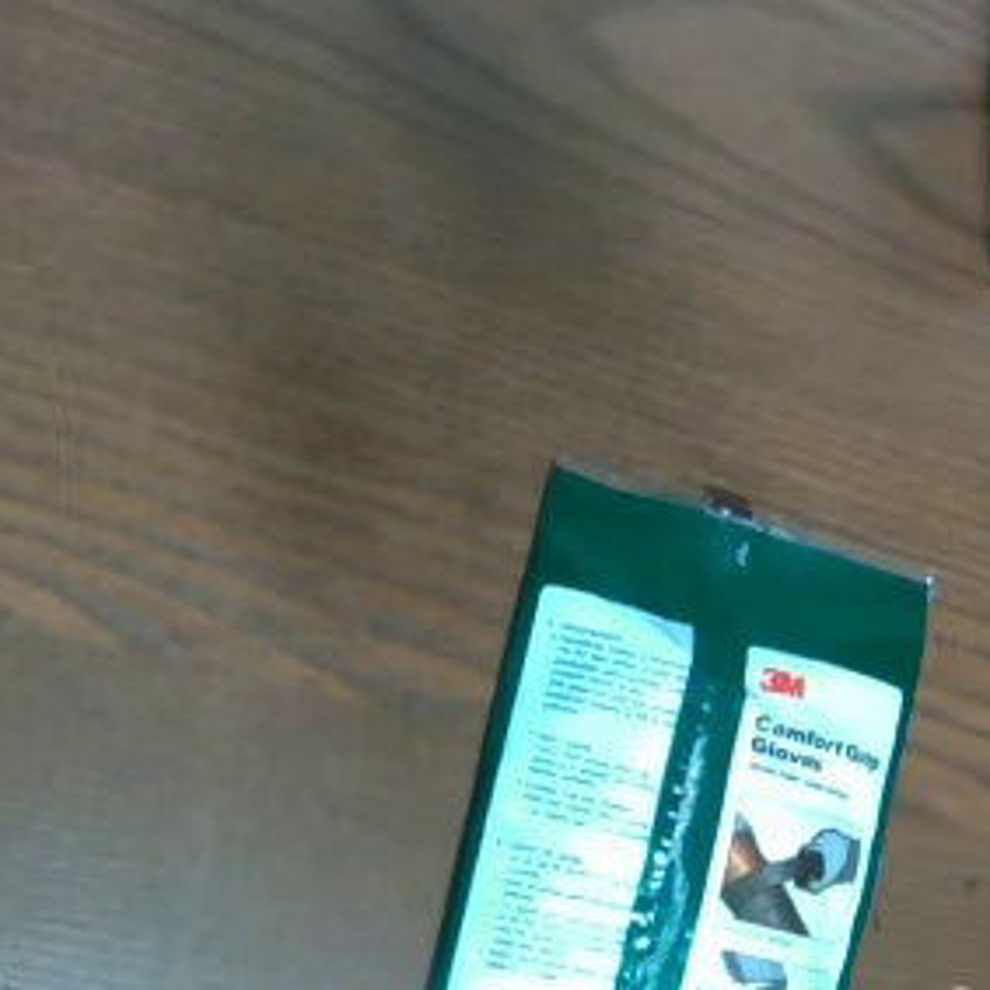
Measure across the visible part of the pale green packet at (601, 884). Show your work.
True size ≈ 12.9 cm
Edge pixels: (465, 854), (854, 940)
Apparent size = sqrt((854 - 465)^2 + (940 - 854)^2) = 398 px
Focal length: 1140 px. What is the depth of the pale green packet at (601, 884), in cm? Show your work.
Depth = focal length * true size / apparent size = 1140 * 12.9 / 398 = 36.9 cm
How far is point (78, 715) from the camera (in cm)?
33.4
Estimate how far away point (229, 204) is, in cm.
36.6
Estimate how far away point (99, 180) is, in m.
0.36
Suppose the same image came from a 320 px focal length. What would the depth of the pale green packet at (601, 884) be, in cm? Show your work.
Depth = focal length * true size / apparent size = 320 * 12.9 / 398 = 10.4 cm
